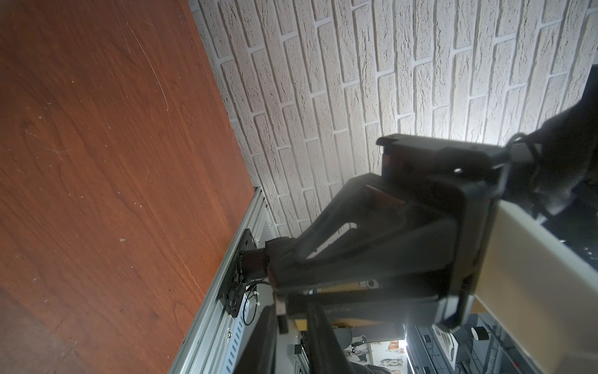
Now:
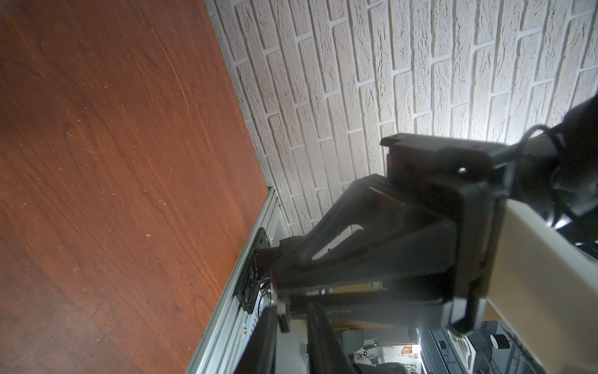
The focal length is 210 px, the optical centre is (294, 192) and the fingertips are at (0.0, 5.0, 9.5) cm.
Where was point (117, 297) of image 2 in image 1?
[86, 306]
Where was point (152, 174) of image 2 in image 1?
[126, 174]
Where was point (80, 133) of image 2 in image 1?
[42, 131]
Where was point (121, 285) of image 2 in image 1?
[91, 293]
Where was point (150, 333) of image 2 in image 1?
[124, 343]
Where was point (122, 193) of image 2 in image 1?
[92, 195]
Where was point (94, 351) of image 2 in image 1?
[58, 366]
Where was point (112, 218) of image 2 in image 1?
[80, 223]
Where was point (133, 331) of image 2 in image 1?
[103, 342]
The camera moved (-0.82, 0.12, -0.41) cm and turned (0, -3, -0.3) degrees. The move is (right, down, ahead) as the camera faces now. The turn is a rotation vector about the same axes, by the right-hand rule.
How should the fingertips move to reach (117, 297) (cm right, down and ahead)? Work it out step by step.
Same point in image 1: (86, 306)
Lens distortion: small, but non-square pixels can throw off triangulation
Depth by eye ≈ 20.8 cm
Right of the camera ≈ -17.6 cm
Down from the camera ≈ 9.7 cm
From the fingertips = (right, down, depth) - fingertips = (-17.6, 9.7, 20.8) - (0.0, 5.0, 9.5) = (-17.6, 4.7, 11.3) cm
Between the fingers? no
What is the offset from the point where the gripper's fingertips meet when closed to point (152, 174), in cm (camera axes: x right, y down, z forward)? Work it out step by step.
Same point in image 1: (126, 174)
Lens distortion: small
Corrected for the turn = (126, 174) rotated by (0, 3, 0.3) degrees = (143, 174)
Parallax in x = 143 - 152 = -9 px, too small to triangulate
Depth by eye ≈ 27.3 cm
Right of the camera = (x - centre x) * depth / focal length = (152 - 294) * 27.3 / 210 = -18.5 cm
Down from the camera = (y - centre y) * depth / focal length = (174 - 192) * 27.3 / 210 = -2.3 cm
From the fingertips = (right, down, depth) - fingertips = (-18.5, -2.3, 27.3) - (0.0, 5.0, 9.5) = (-18.5, -7.3, 17.8) cm
Between the fingers? no
